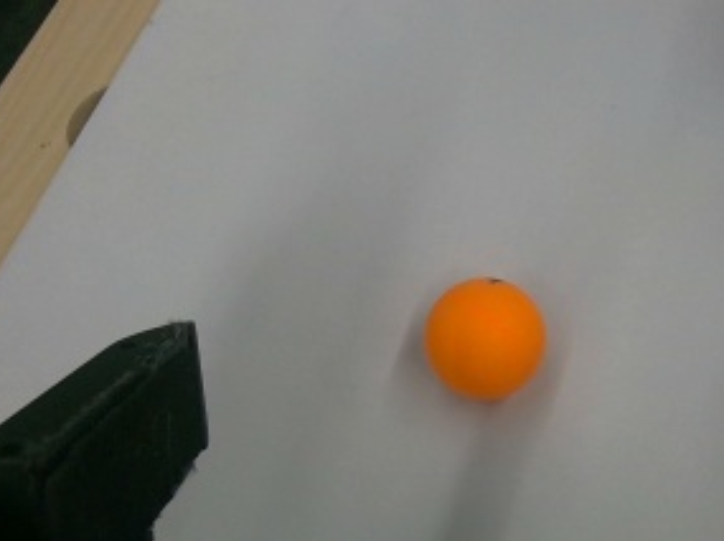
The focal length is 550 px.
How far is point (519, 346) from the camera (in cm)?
17.4
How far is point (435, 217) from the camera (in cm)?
23.4
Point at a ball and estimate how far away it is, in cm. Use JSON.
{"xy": [486, 339], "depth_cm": 17.3}
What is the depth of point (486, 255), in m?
0.22
